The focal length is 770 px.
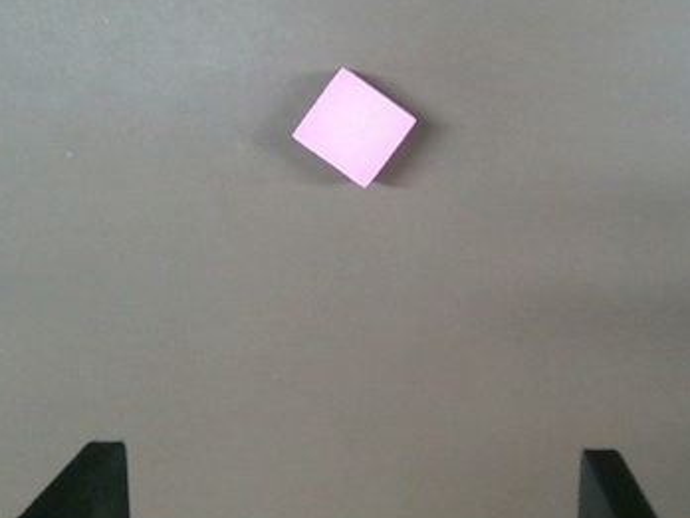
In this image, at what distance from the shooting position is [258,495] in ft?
2.161

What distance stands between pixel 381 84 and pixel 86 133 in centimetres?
23.3

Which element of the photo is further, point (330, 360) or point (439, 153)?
point (330, 360)

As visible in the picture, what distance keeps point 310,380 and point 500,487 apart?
0.180m

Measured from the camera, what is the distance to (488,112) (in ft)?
1.887

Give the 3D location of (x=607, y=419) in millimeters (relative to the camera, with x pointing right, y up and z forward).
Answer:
(213, -130, 618)

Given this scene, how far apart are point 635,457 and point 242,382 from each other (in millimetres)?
325

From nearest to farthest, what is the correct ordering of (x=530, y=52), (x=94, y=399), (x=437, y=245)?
(x=530, y=52), (x=437, y=245), (x=94, y=399)

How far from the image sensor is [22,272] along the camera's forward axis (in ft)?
2.088

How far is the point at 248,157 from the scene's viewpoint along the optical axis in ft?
1.968

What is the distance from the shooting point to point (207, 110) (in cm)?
59.5

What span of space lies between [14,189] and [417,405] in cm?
36.3

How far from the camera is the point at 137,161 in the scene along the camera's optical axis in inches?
23.95

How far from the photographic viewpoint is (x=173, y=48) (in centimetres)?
58.7

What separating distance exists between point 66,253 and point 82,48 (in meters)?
0.161

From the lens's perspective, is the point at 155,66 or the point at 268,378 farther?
the point at 268,378

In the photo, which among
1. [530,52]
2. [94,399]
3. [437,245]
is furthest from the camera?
[94,399]

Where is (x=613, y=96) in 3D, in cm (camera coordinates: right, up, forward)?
(20.5, 12.4, 56.4)

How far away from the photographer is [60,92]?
23.70 inches

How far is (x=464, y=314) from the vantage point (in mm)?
611

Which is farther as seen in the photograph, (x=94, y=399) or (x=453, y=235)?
(x=94, y=399)

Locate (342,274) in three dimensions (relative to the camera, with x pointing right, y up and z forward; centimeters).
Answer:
(-0.1, -1.2, 61.3)

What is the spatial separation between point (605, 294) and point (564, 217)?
71 millimetres
